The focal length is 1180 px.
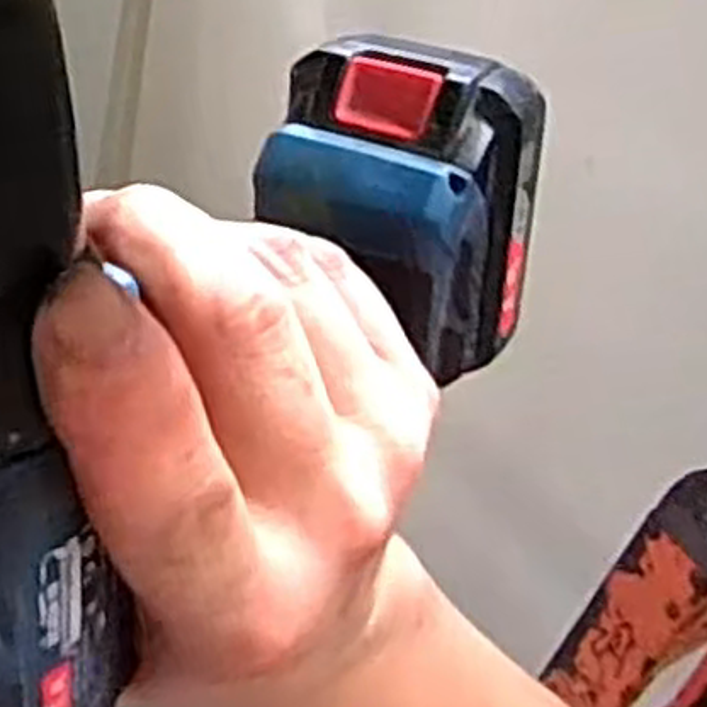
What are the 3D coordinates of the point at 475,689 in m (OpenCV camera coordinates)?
(0.033, 0.088, 0.335)

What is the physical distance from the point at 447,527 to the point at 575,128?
2.515 ft

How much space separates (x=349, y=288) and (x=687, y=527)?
0.586m

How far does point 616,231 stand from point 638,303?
0.384ft

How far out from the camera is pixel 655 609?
83.9 cm

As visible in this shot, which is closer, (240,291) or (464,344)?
(240,291)

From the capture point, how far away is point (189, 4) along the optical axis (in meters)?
2.719

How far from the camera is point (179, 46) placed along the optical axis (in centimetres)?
277.6

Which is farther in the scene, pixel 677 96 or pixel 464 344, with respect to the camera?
pixel 677 96

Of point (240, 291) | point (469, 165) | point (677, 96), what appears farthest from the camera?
point (677, 96)

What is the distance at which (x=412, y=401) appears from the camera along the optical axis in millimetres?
272

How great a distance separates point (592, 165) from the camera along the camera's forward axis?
186.5 centimetres

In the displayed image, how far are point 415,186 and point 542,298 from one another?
174.5 cm

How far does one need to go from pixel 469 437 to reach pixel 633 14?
2.733 ft

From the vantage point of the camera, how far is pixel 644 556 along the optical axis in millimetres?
840

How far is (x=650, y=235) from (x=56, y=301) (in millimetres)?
1720

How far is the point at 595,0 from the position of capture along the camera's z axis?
1.746 m

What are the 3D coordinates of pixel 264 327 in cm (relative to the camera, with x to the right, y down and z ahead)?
(-1.7, -0.5, 22.2)

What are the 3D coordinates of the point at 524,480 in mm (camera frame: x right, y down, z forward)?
(300, 216, 2132)

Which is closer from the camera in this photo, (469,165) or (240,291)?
(240,291)

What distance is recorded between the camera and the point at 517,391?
209.0 cm

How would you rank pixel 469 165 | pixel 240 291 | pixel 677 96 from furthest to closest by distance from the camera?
pixel 677 96, pixel 469 165, pixel 240 291

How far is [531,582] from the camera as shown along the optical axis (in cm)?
214.1
